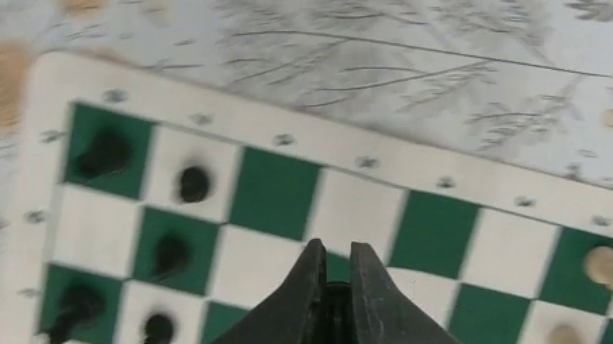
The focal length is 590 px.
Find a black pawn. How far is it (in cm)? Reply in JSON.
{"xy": [105, 157], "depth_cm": 24.9}
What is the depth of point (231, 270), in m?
0.27
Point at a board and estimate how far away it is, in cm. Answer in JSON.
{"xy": [484, 228], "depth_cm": 26.4}
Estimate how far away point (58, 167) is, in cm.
25.4
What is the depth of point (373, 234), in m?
0.26
